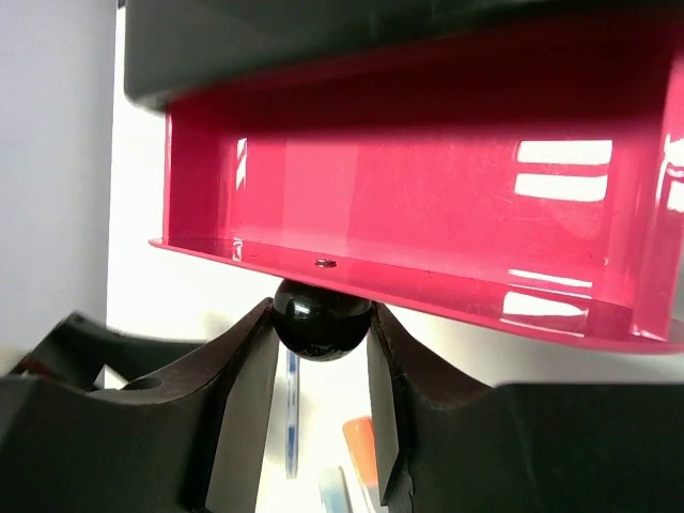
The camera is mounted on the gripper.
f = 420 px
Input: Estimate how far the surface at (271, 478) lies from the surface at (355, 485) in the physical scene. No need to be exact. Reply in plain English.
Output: About 11 cm.
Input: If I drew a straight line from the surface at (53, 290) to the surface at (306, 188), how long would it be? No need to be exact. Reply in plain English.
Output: Roughly 70 cm.
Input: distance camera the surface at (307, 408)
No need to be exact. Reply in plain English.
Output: Estimated at 36 cm.
